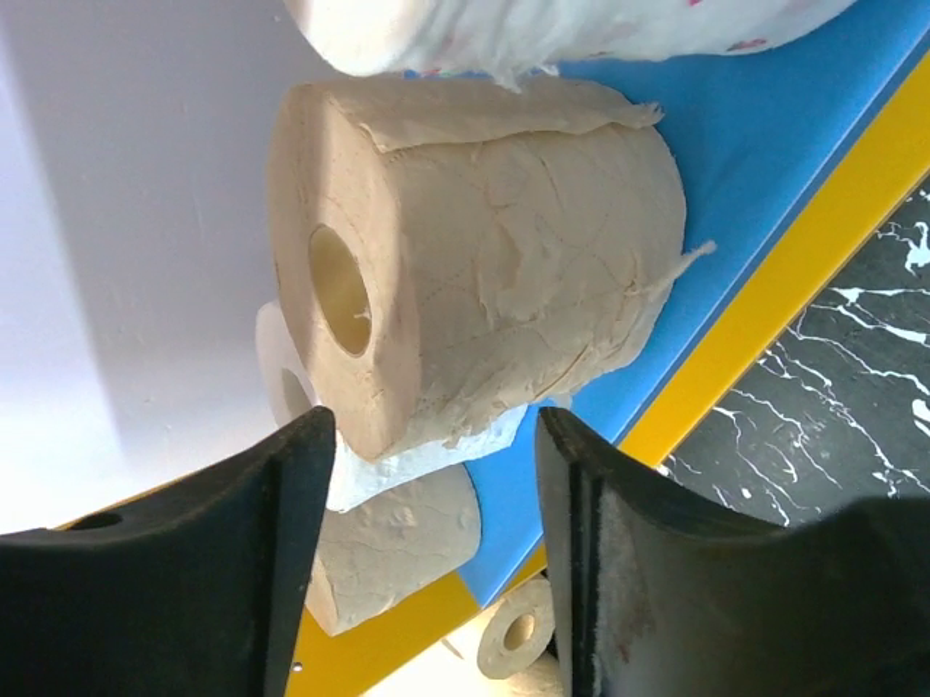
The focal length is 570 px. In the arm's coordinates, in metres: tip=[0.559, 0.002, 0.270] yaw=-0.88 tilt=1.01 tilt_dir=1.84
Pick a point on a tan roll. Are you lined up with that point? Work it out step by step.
Tan roll: pixel (475, 235)
Going straight down, the gripper lands at: (573, 361)
Error right in the image ≈ -0.007 m
Error up in the image ≈ 0.043 m
Image right, in the arm's axes = (cos(yaw), sin(yaw)) = (cos(-0.88), sin(-0.88)) = (0.637, -0.771)
Image up, in the arm's axes = (-sin(yaw), cos(yaw)) = (0.771, 0.637)
Move = error right * image right + error up * image up = -0.007 * (0.637, -0.771) + 0.043 * (0.771, 0.637) = (0.029, 0.033) m
Target = tip + move = (0.559, 0.002) + (0.029, 0.033) = (0.588, 0.035) m
Distance to move = sqrt(0.029^2 + 0.033^2) = 0.044 m
Lined up (within 0.02 m)? 0.044 >= 0.02, so no
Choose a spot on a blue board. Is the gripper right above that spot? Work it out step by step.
Blue board: pixel (757, 127)
Going straight down, the gripper lands at: (573, 361)
Error right in the image ≈ 0.011 m
Error up in the image ≈ 0.065 m
Image right, in the arm's axes = (cos(yaw), sin(yaw)) = (cos(-0.88), sin(-0.88)) = (0.637, -0.771)
Image up, in the arm's axes = (-sin(yaw), cos(yaw)) = (0.771, 0.637)
Move = error right * image right + error up * image up = 0.011 * (0.637, -0.771) + 0.065 * (0.771, 0.637) = (0.057, 0.033) m
Target = tip + move = (0.559, 0.002) + (0.057, 0.033) = (0.616, 0.035) m
Distance to move = sqrt(0.057^2 + 0.033^2) = 0.066 m
Lined up (within 0.02 m)? 0.066 >= 0.02, so no
